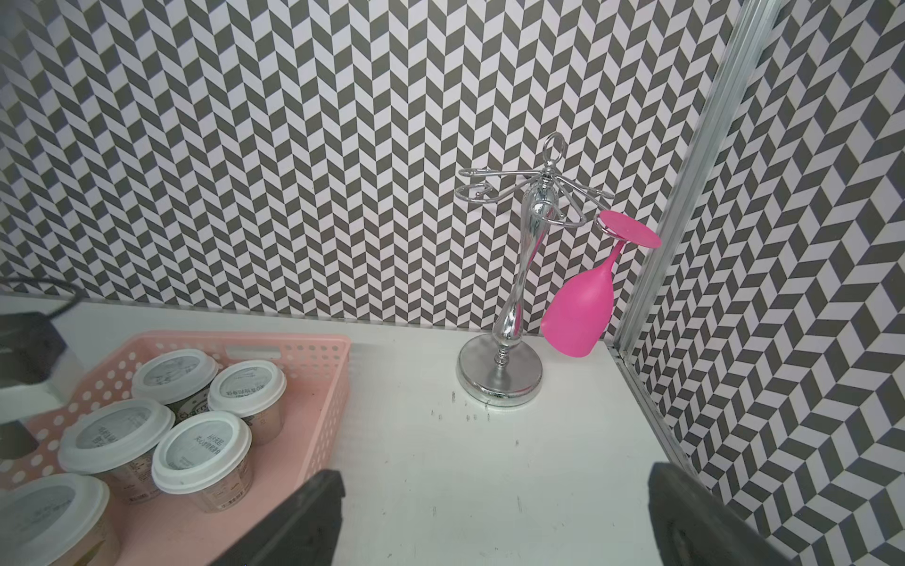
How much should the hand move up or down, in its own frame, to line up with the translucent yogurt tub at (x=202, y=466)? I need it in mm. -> 165 mm down.
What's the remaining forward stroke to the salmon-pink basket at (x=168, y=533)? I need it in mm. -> About 112 mm.
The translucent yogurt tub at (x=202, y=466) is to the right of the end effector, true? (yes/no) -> No.
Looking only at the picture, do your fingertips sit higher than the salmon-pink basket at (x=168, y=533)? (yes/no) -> Yes.
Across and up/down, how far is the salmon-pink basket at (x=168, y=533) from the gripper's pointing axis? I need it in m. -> 0.300 m left and 0.237 m down.
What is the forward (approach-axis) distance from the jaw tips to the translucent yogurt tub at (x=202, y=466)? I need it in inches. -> About 4.9 in.
